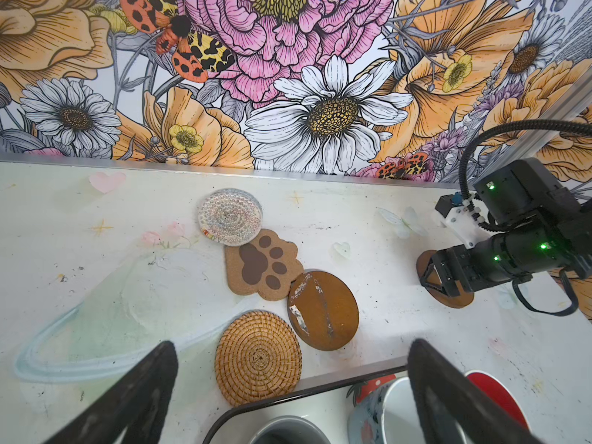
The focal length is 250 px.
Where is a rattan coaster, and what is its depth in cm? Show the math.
Pixel: (257, 361)
Opposite edges: (215, 365), (299, 345)
Size in pixels = √((299 − 215)² + (365 − 345)²) = 86 px
Real size ≈ 10.7 cm
Distance = focal length × real size ÷ size in pixels = 250 × 10.7 ÷ 86 = 31.1 cm
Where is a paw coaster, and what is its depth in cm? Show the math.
Pixel: (264, 267)
Opposite edges: (226, 269), (298, 261)
Size in pixels = √((298 − 226)² + (269 − 261)²) = 72 px
Real size ≈ 11.5 cm
Distance = focal length × real size ÷ size in pixels = 250 × 11.5 ÷ 72 = 39.9 cm
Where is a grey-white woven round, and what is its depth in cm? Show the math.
Pixel: (230, 211)
Opposite edges: (198, 217), (261, 217)
Size in pixels = 261 − 198 = 63 px
Real size ≈ 10.4 cm
Distance = focal length × real size ÷ size in pixels = 250 × 10.4 ÷ 63 = 41.3 cm
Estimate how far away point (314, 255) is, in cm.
43.9
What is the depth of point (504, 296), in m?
0.49
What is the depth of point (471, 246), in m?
0.39
